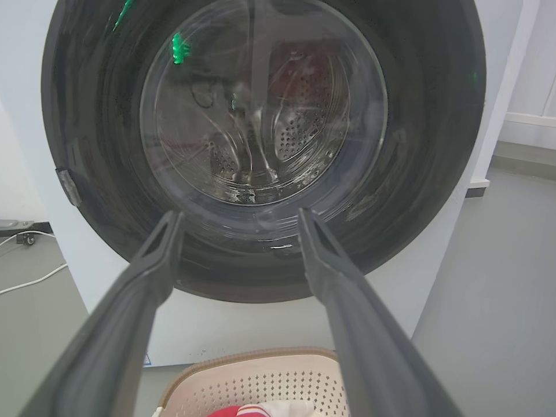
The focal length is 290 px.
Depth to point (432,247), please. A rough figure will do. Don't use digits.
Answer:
Forty-nine centimetres
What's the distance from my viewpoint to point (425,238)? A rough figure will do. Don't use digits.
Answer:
Forty-eight centimetres
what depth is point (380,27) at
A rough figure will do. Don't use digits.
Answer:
Thirty centimetres
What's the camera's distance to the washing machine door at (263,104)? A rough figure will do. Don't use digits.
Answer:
Thirty-seven centimetres
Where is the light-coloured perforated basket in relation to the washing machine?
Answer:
On the floor in front of it
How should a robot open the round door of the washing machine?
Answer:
Grip its edge by the handle area and swing it gently outward on its hinge.
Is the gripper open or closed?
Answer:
The gripper is open, with a clear gap between its two fingers.
